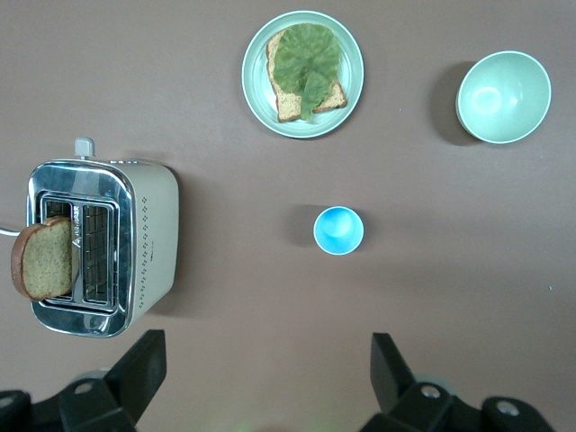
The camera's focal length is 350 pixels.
- Where does the toaster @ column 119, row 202 sit laterally compared with the fingertips? In m, please. Number only. Positive means left.
= 0.219
- Tell me how much farther the gripper must advance to line up with the toaster. In m, please. Number only.
= 0.305
- According to the camera on the gripper, do we move up or down to point at the toaster?
= up
